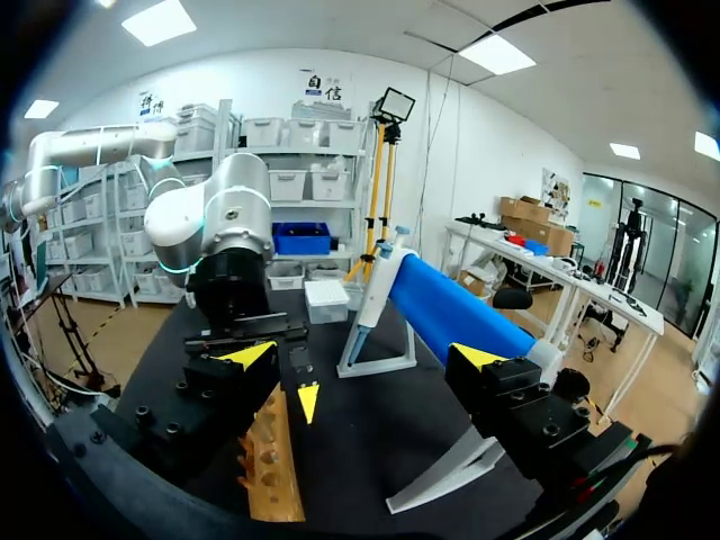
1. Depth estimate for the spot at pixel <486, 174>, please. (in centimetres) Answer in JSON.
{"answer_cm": 272.2}
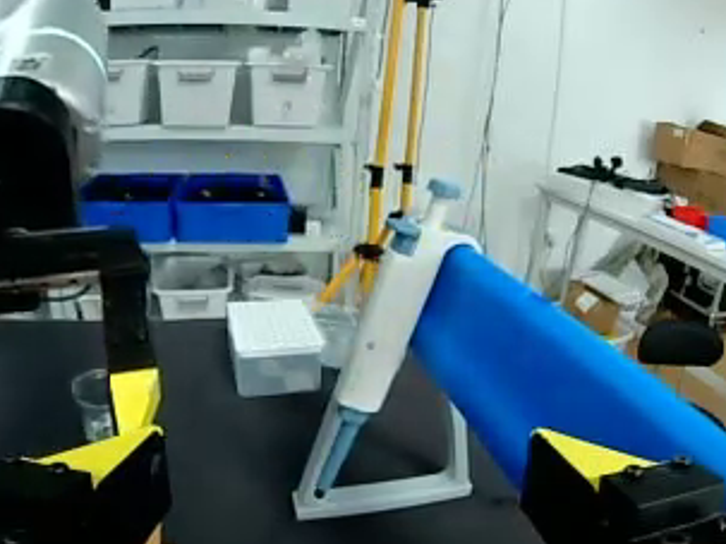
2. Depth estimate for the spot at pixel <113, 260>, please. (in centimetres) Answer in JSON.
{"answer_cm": 20.9}
